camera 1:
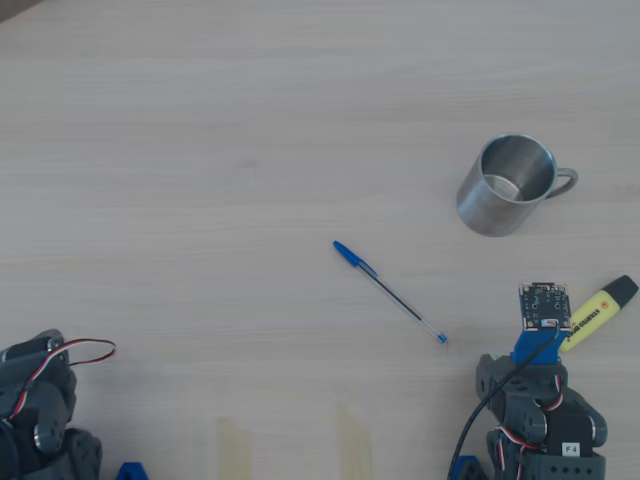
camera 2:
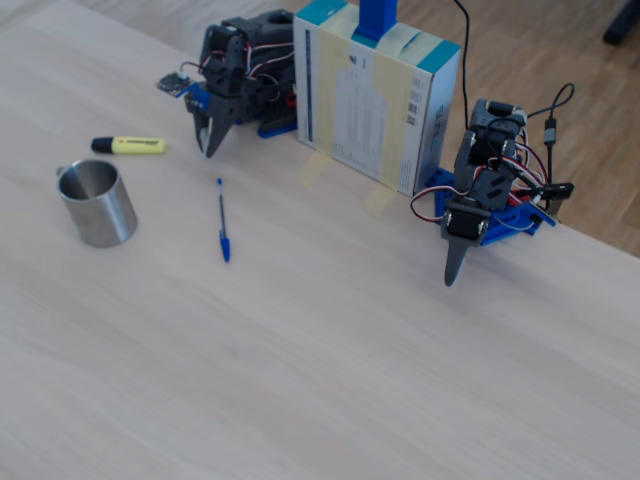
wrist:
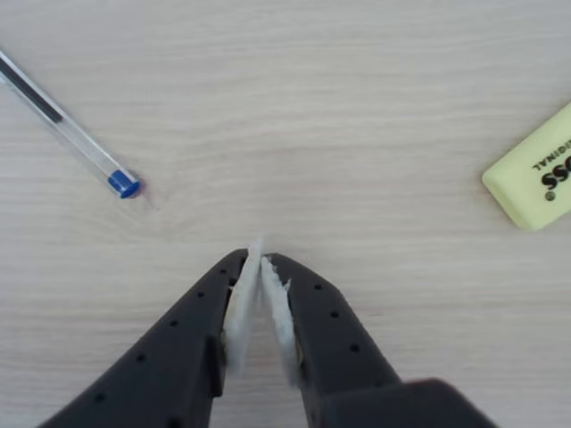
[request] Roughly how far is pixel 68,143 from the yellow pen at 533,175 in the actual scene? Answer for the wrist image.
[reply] 0.196m.
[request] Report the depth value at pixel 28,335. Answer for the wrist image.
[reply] 0.144m.
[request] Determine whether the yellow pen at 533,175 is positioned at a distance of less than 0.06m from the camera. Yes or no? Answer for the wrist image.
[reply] No.
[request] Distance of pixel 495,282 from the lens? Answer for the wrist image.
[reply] 0.129m.
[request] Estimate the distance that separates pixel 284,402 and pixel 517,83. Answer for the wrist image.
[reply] 0.165m.
